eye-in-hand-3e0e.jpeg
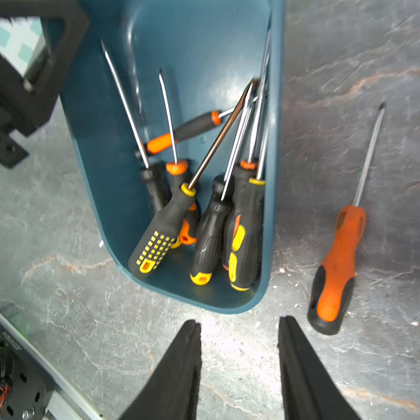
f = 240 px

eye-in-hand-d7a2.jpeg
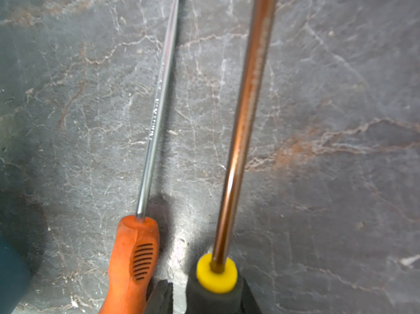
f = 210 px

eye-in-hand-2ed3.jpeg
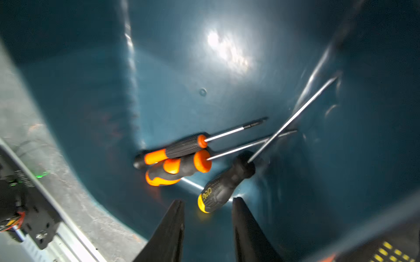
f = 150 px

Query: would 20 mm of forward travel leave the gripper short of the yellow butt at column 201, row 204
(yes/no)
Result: Yes
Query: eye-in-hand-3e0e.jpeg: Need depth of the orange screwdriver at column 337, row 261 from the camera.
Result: It's about 191 mm away.
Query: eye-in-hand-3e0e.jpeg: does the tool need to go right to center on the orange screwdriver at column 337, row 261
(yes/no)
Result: Yes
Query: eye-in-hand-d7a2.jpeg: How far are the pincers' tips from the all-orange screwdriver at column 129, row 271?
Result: It's 33 mm.
